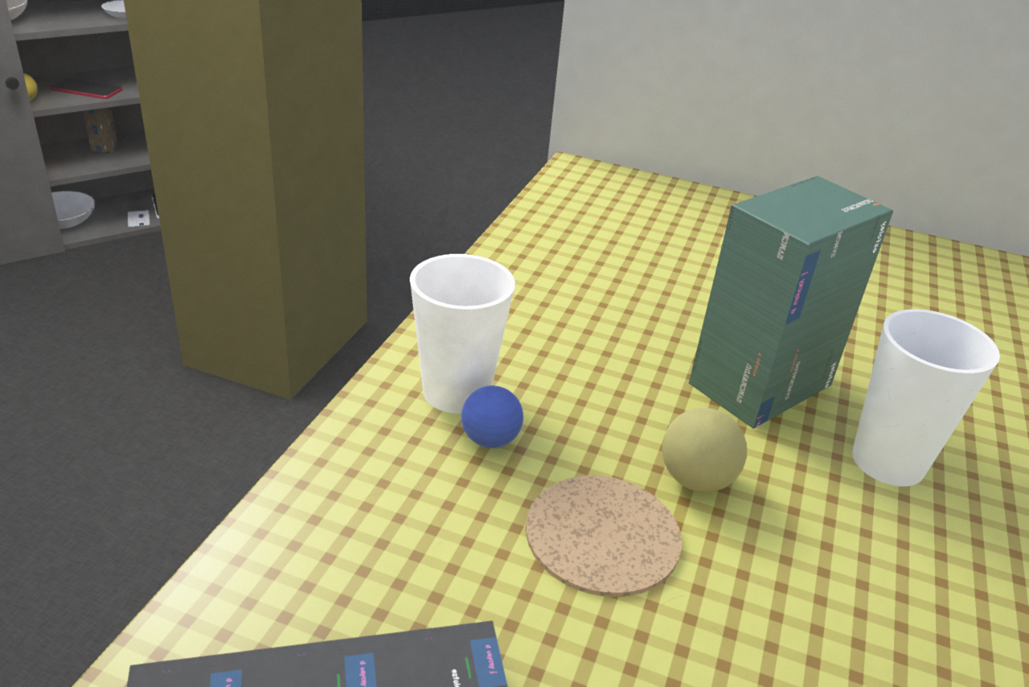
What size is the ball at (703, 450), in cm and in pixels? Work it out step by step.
True size ≈ 5.3 cm
Edge pixels: (662, 450), (746, 450)
Size in pixels = 746 - 662 = 84 px
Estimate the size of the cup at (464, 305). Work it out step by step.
True size ≈ 9.8 cm
Edge pixels: (459, 254), (474, 390)
Size in pixels = √((474 - 459)² + (390 - 254)²) = 137 px
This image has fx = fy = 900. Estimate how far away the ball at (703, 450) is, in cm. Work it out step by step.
Depth = focal length × true size / size in pixels = 900 × 5.3 / 84 = 56.8 cm
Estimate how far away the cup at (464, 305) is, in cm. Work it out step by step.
Depth = focal length × true size / size in pixels = 900 × 9.8 / 137 = 64.4 cm
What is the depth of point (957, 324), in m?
0.604
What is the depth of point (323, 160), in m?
1.752
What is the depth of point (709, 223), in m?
0.933
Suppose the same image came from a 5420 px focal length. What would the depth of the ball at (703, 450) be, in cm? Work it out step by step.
Depth = focal length × true size / size in pixels = 5420 × 5.3 / 84 = 342.0 cm
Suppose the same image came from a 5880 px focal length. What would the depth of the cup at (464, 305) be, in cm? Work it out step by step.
Depth = focal length × true size / size in pixels = 5880 × 9.8 / 137 = 420.6 cm
